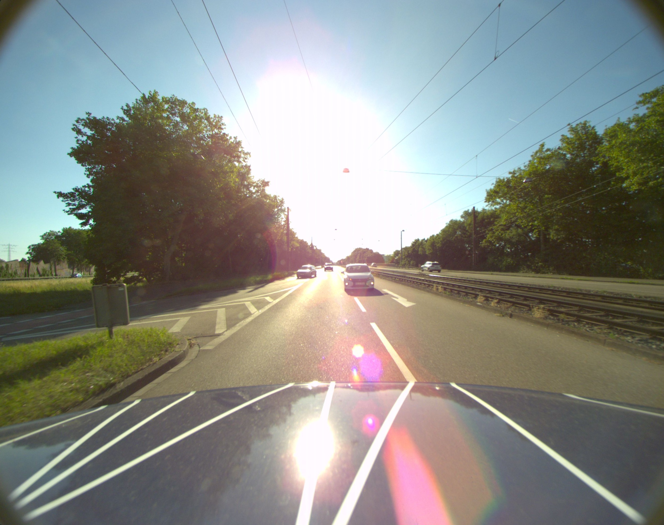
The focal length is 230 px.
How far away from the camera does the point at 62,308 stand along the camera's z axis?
37.1 feet

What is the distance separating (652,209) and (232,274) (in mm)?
41977

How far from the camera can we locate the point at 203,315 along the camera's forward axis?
824cm

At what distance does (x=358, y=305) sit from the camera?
360 inches

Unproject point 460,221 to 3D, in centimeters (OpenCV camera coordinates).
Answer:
(2601, -888, 4747)

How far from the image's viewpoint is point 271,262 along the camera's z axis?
51499 millimetres

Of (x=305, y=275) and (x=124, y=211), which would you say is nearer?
(x=124, y=211)

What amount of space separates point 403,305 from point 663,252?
89.3ft

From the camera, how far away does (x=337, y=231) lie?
4991cm

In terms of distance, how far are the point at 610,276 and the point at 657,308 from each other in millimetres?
20803

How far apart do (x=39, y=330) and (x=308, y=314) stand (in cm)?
829

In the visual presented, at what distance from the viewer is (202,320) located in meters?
7.45

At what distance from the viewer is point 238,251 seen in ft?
113

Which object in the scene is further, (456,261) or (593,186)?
(456,261)

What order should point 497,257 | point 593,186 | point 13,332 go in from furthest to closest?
point 497,257, point 593,186, point 13,332

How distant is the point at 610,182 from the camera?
20.5 m

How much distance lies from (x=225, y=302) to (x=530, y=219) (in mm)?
36061

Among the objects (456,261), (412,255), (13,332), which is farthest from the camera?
(412,255)

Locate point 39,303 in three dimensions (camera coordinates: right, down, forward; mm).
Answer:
(-14780, 1922, 11745)

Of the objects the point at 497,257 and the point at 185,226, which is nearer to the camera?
the point at 185,226

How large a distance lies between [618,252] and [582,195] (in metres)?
8.54

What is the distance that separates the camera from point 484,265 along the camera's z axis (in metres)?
39.1

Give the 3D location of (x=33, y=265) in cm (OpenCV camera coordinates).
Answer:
(-8146, 11, 6328)
